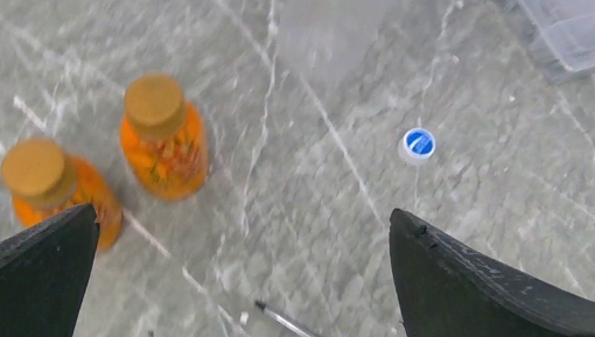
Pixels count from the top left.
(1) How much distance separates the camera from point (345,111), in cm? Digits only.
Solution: 48.2
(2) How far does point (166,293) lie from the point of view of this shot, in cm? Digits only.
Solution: 39.5
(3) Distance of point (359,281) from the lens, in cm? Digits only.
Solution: 41.9
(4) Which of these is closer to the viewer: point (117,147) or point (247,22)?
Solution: point (117,147)
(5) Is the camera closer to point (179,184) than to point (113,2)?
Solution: yes
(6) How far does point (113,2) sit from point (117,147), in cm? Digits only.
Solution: 16.5
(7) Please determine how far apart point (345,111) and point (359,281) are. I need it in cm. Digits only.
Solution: 16.0
